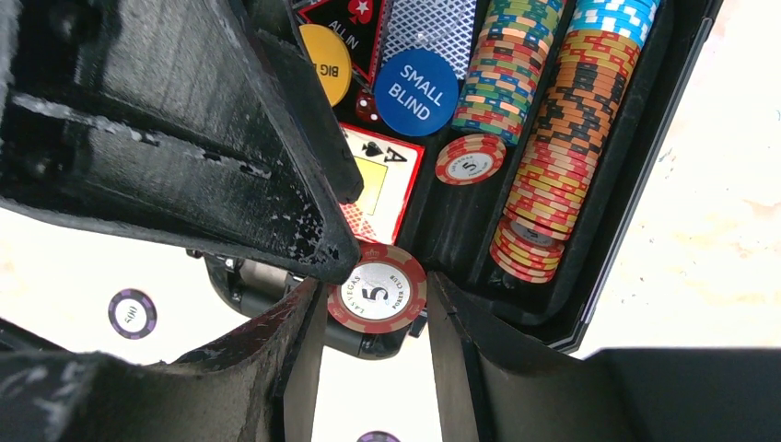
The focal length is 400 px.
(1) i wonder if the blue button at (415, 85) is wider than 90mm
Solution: no
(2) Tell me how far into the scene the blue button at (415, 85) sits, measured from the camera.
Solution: 22.8cm
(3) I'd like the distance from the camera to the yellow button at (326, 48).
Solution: 22.4cm
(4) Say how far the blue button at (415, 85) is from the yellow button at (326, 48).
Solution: 5.5cm
